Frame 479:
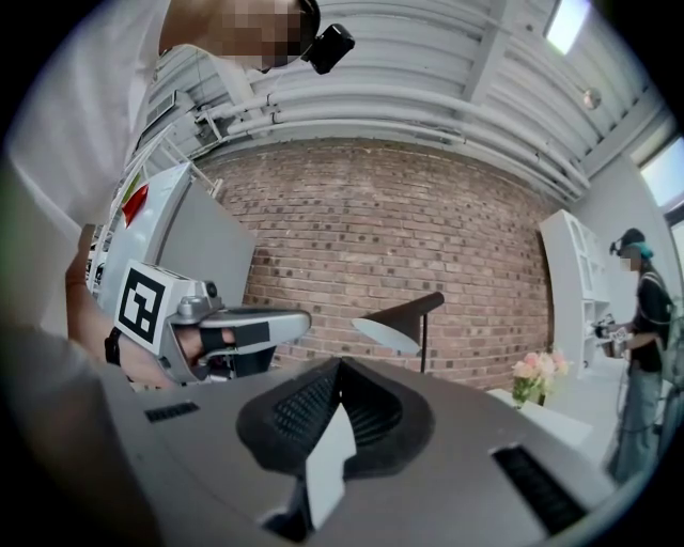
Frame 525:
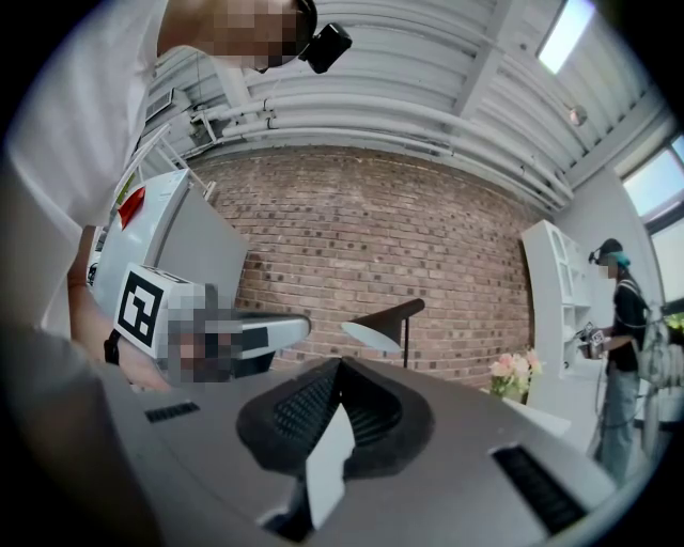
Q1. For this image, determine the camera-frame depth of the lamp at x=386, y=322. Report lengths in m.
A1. 0.365 metres

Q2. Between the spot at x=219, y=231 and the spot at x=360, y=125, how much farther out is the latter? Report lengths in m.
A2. 0.386 metres

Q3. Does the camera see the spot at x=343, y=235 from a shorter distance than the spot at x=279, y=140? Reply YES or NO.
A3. YES

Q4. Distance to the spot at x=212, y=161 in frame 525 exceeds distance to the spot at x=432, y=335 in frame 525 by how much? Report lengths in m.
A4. 0.427 metres

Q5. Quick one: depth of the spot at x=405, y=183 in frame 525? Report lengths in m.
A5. 1.131 metres

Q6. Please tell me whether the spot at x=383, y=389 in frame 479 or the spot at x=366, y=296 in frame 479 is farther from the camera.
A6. the spot at x=366, y=296 in frame 479

